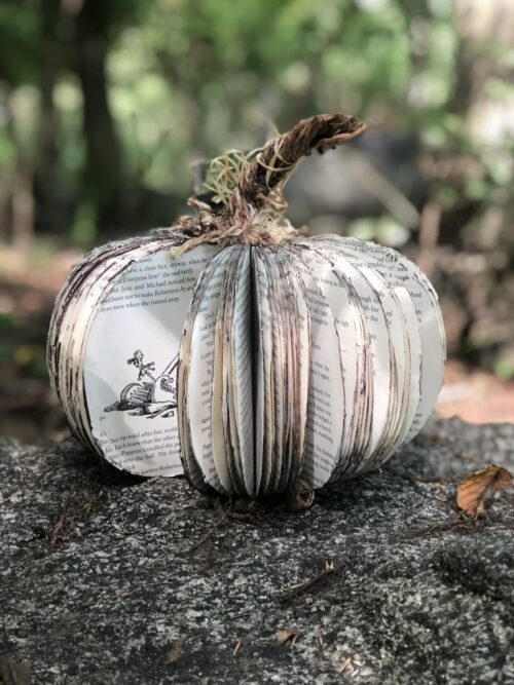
10 cm wide hole, the paper pumpkin near (249, 339) pass or not
=> no
How much length does the book page near (245, 373) have (centimetres)?
=> 10.4
Work out how far the dried leaf near (481, 488) is from the camera's viewpoint. Use centimetres.
=> 58.3
Distance from the book page near (245, 373) to the dried leaf near (481, 488) (centimetres)?
=> 12.7
